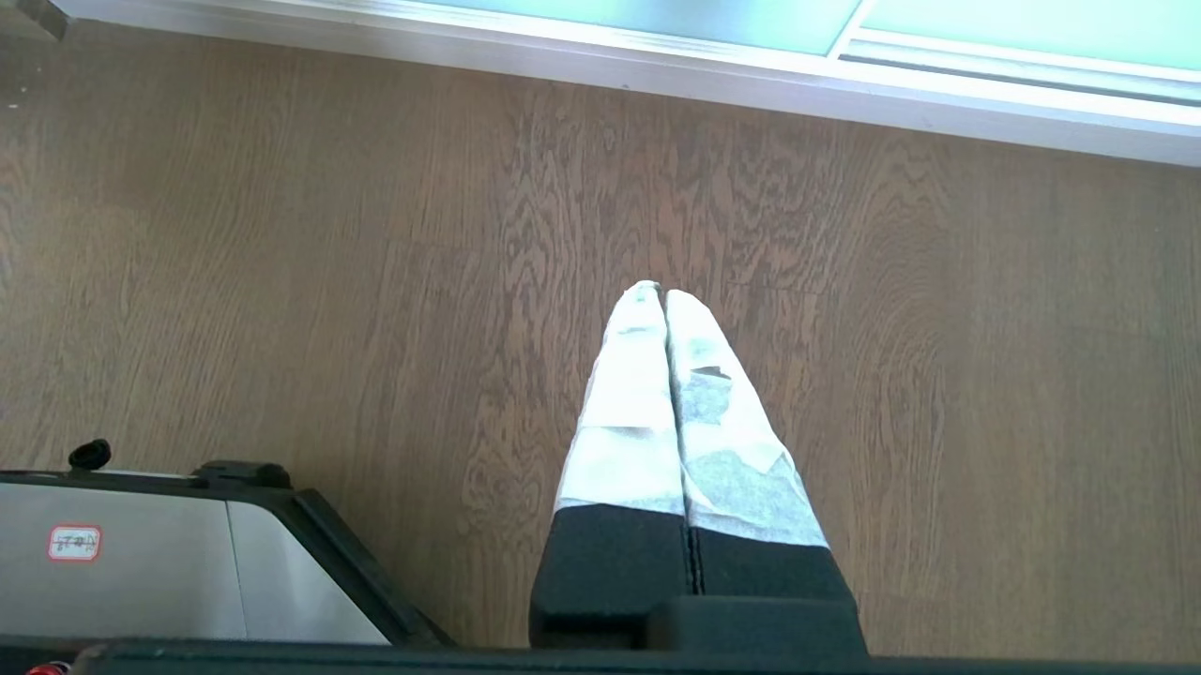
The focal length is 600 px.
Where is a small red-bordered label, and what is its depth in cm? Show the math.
Position in the image: (72, 547)
Edge pixels: (48, 541), (101, 544)
Span in the image = √((101 - 48)² + (544 - 541)²) = 53 px
True span ≈ 3.3 cm
Depth = focal length × true span / span in the image = 600 × 3.3 / 53 = 37.4 cm
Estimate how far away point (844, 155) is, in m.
0.736
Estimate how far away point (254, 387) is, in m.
0.663
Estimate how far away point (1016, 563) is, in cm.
67.6
